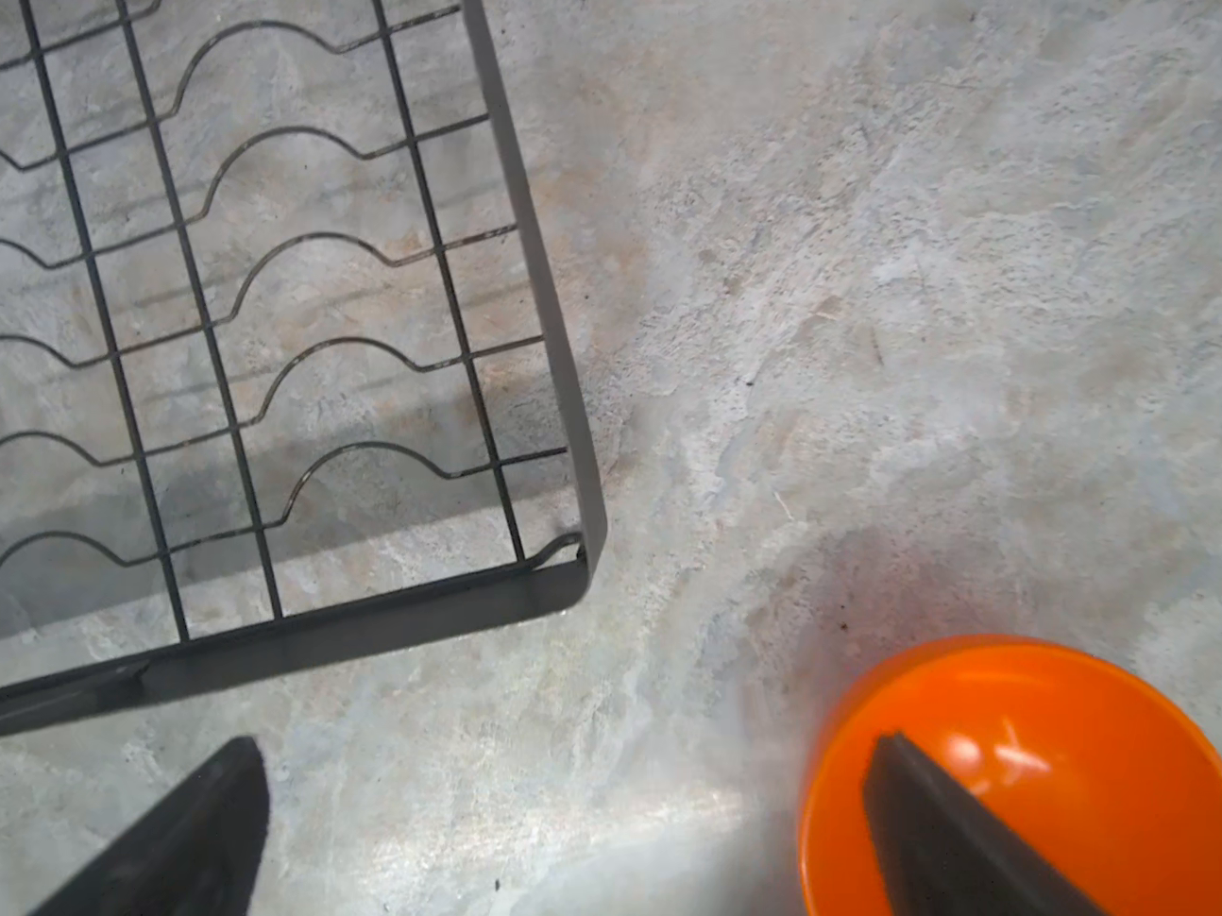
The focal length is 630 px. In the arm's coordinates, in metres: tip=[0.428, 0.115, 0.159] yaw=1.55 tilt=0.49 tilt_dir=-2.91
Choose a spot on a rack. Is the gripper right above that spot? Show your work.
Rack: at (152, 427)
Going straight down, the gripper lands at: (610, 559)
Gap right in the picture ≈ -0.181 m
Gap up in the picture ≈ 0.046 m
Picture right, in the arm's axes = (cos(yaw), sin(yaw)) = (cos(1.55), sin(1.55)) = (0.021, 1.000)
Picture up, in the arm's axes = (-sin(yaw), cos(yaw)) = (-1.000, 0.021)
Move = gap right × picture right + gap up × picture up = -0.181 × (0.021, 1.000) + 0.046 × (-1.000, 0.021) = (-0.050, -0.180) m
Target = tip + move = (0.428, 0.115) + (-0.050, -0.180) = (0.378, -0.065) m
Length of the move = √((-0.050)² + (-0.180)²) = 0.187 m
Lined up (within 0.02 m)? 0.187 ≥ 0.02, so no
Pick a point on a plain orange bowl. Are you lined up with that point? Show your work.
Plain orange bowl: at (1083, 757)
Going straight down, the gripper lands at: (610, 559)
Gap right in the picture ≈ 0.141 m
Gap up in the picture ≈ -0.043 m
Picture right, in the arm's axes = (cos(yaw), sin(yaw)) = (cos(1.55), sin(1.55)) = (0.021, 1.000)
Picture up, in the arm's axes = (-sin(yaw), cos(yaw)) = (-1.000, 0.021)
Move = gap right × picture right + gap up × picture up = 0.141 × (0.021, 1.000) + (-0.043) × (-1.000, 0.021) = (0.046, 0.140) m
Target = tip + move = (0.428, 0.115) + (0.046, 0.140) = (0.474, 0.255) m
Length of the move = √(0.046² + 0.140²) = 0.147 m
Lined up (within 0.02 m)? 0.147 ≥ 0.02, so no
